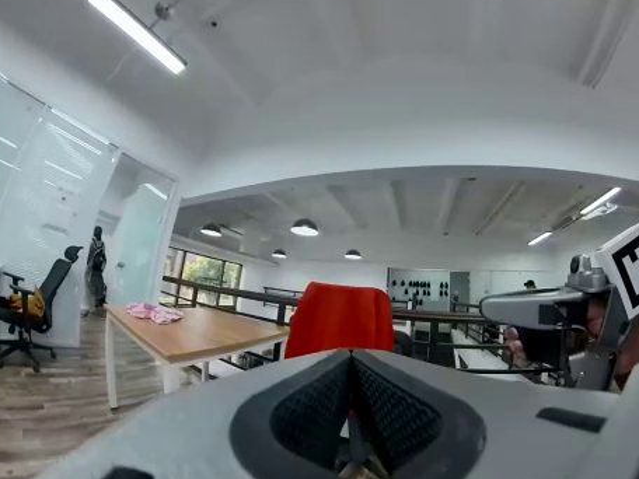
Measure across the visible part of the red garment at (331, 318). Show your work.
Physical size ≈ 35.2 cm
Edges: (292, 321), (390, 314)
Apparent size = √((390 - 292)² + (321 - 314)²) = 98 px
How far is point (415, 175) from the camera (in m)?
1.865
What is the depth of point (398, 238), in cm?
771.7
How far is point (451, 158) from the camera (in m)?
1.665
